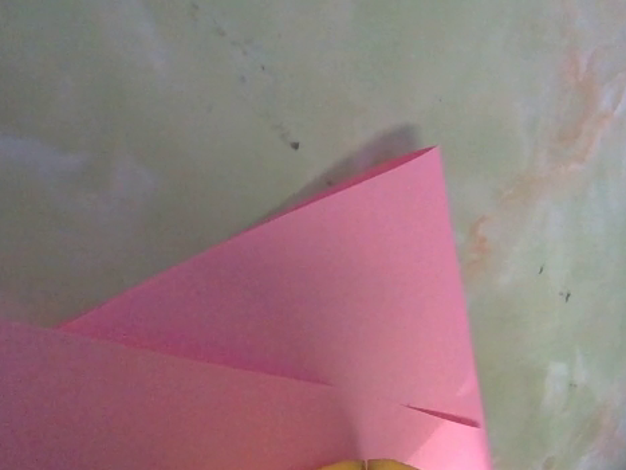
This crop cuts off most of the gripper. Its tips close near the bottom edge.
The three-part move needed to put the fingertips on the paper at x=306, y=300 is 1 centimetre to the left, 3 centimetres up and 0 centimetres back.
